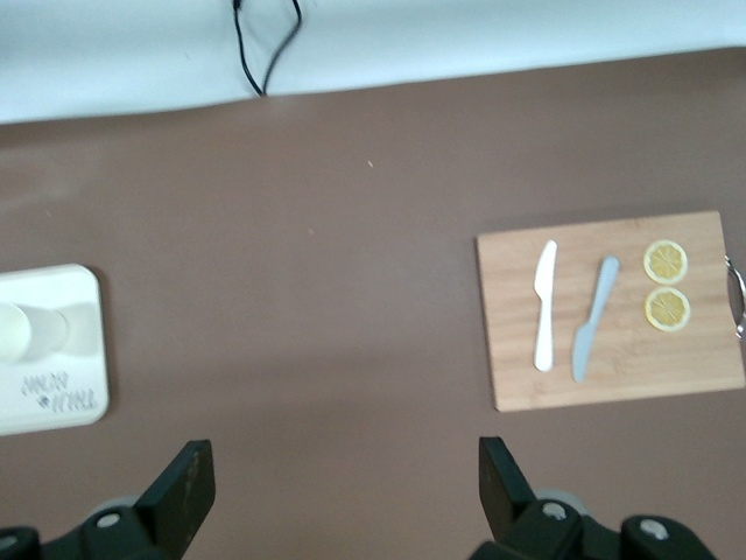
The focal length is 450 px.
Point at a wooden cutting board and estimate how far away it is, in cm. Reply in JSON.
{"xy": [638, 361], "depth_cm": 59.8}
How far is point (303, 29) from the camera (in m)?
0.659
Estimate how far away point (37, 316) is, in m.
0.611
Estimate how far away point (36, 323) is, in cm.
60.7
